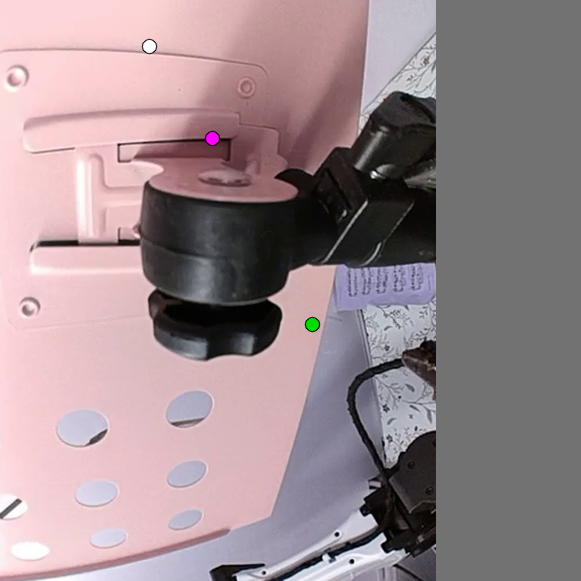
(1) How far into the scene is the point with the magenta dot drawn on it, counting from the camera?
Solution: Approximately 0.111 meters
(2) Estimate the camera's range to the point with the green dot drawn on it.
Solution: Approximately 0.165 meters
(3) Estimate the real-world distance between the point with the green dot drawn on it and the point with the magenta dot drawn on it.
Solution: Approximately 0.092 meters
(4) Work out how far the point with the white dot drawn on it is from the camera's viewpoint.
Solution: Approximately 0.095 meters
